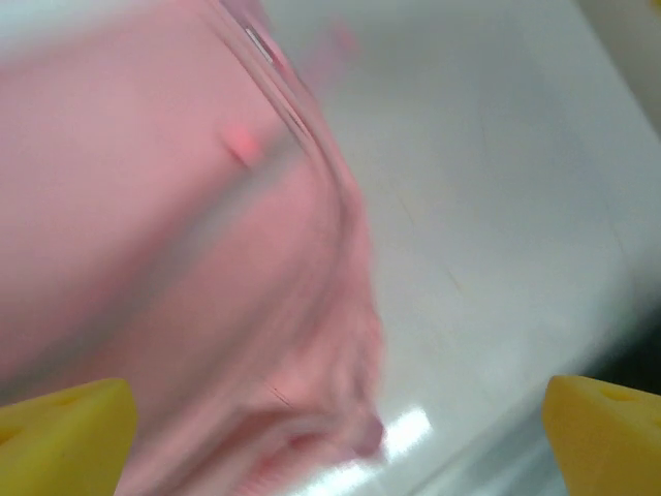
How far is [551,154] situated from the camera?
0.454 m

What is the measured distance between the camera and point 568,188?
44.6 cm

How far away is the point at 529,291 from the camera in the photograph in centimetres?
38.1

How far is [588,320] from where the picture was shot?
1.297 feet

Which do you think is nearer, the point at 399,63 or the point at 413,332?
the point at 413,332

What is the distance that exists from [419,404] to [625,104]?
50.8 centimetres

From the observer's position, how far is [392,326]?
32.0 centimetres

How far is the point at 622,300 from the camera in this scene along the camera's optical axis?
421mm

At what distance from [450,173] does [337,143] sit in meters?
0.118

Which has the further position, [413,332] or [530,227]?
[530,227]

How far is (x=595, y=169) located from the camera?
1.553 ft

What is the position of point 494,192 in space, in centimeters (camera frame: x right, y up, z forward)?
(16.3, 5.5, 40.4)

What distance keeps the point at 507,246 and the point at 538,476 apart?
0.196 m

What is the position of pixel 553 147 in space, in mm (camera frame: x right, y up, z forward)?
(253, 114, 459)

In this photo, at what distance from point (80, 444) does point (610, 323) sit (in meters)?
0.468

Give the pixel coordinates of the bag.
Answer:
(155, 207)

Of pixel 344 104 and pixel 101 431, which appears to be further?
pixel 344 104

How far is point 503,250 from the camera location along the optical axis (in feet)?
1.263
